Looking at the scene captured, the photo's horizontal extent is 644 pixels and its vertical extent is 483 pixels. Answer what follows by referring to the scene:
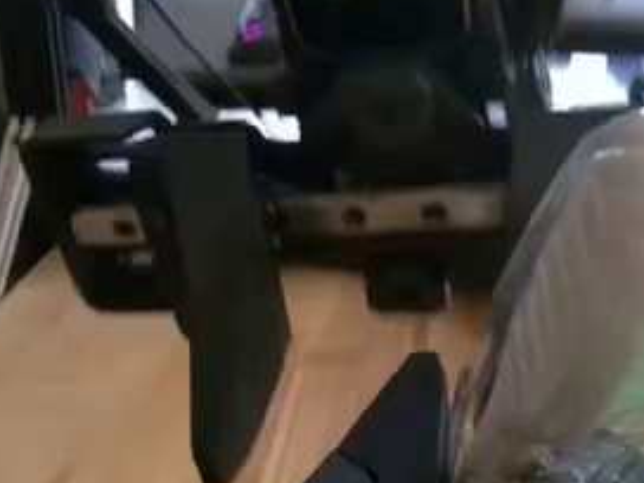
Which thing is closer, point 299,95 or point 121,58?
point 299,95

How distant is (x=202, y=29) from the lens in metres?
1.042

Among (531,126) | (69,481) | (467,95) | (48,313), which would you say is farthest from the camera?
(48,313)

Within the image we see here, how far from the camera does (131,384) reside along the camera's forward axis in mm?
504

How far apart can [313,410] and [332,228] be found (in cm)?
31.1

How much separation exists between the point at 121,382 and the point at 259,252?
1.190 feet

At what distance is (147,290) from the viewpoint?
22.1 centimetres

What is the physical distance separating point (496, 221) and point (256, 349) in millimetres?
67

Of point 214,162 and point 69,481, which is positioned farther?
point 69,481

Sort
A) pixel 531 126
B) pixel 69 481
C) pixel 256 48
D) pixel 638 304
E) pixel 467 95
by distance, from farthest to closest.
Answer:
1. pixel 256 48
2. pixel 69 481
3. pixel 467 95
4. pixel 531 126
5. pixel 638 304

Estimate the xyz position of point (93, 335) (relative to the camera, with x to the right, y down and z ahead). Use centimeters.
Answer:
(-15.8, 6.5, 55.1)

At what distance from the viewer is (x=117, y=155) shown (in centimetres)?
18.8

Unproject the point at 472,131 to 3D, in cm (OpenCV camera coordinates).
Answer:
(3.7, -2.7, 18.5)

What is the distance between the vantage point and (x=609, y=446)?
0.070 m

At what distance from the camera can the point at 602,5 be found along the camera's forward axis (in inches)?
38.68

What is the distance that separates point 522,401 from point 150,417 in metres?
0.427

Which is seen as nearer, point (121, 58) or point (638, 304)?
point (638, 304)

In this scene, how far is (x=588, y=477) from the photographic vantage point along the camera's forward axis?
6.6 centimetres

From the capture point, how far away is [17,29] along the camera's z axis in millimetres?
580

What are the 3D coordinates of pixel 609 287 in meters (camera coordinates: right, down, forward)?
(0.028, 0.005, 0.072)

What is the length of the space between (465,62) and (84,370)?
39.7cm

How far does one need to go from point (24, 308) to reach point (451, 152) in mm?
469

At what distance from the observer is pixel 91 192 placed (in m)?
0.202
